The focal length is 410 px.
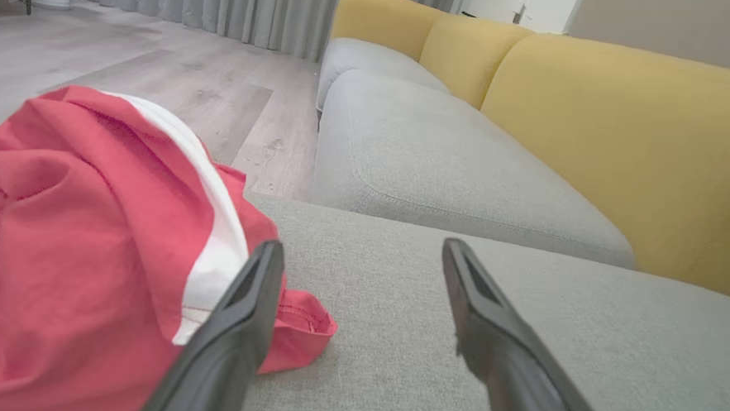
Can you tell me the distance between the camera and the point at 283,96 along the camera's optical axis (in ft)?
7.253

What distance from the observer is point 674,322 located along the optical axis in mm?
412

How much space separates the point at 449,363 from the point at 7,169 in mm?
257

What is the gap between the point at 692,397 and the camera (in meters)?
0.304

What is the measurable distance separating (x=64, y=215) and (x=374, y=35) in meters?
2.733

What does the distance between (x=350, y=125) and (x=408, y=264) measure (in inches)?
22.88

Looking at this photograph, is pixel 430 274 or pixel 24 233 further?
pixel 430 274

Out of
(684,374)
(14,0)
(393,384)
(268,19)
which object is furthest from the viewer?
(268,19)

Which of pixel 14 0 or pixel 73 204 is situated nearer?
pixel 73 204

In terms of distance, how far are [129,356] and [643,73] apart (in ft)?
3.631

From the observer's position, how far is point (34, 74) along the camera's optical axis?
1.497m

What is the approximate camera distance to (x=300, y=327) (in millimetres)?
242

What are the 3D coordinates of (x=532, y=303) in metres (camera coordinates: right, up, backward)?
(0.150, -0.088, -0.359)

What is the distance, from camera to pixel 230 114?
1724 mm

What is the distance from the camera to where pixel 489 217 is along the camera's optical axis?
0.650 meters

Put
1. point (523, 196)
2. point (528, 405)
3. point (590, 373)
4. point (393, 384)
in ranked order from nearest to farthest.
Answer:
point (528, 405), point (393, 384), point (590, 373), point (523, 196)

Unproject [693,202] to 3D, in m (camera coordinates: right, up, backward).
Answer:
(0.575, 0.006, -0.699)

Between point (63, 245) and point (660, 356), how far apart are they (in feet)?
1.422

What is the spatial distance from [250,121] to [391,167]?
3.942ft

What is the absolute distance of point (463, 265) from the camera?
0.095 m

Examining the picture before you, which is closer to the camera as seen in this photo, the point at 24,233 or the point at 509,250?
the point at 24,233

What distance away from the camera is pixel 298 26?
3377 mm

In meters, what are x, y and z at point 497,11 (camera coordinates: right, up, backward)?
(0.801, 1.171, -2.479)
